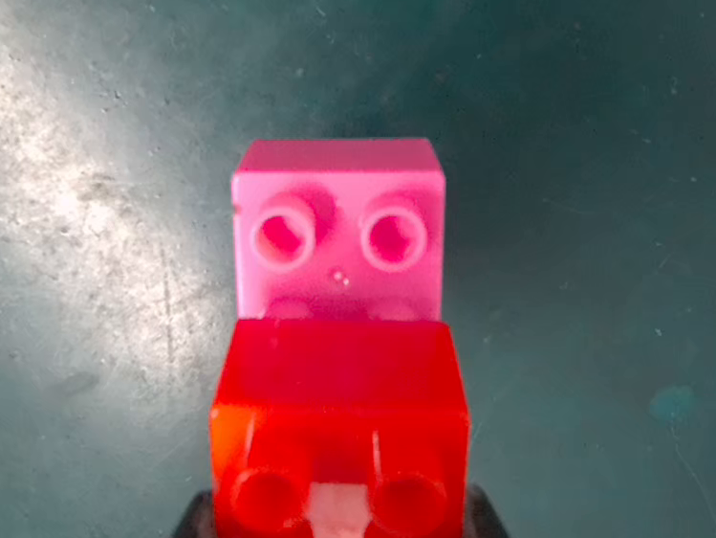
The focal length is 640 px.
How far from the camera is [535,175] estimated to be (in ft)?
0.662

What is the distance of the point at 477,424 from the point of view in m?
0.235

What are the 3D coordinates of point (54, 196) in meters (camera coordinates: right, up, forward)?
(-0.097, 0.022, 0.197)

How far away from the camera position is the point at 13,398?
8.82 inches

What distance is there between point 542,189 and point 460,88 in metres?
0.040

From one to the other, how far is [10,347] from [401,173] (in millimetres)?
177

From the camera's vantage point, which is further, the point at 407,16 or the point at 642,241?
the point at 642,241

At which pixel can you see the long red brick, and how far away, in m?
[336, 399], 0.085 m

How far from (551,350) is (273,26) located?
134 mm

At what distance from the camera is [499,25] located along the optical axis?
0.603ft

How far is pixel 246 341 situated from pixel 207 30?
0.387 feet

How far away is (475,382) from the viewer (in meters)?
0.229

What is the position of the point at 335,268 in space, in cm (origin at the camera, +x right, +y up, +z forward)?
(-0.4, 0.1, 10.1)

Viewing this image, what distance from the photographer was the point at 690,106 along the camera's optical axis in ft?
0.643

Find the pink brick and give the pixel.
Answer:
[336,223]

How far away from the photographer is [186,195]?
0.654 feet

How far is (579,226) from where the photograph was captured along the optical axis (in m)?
0.209

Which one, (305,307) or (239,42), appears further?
(239,42)
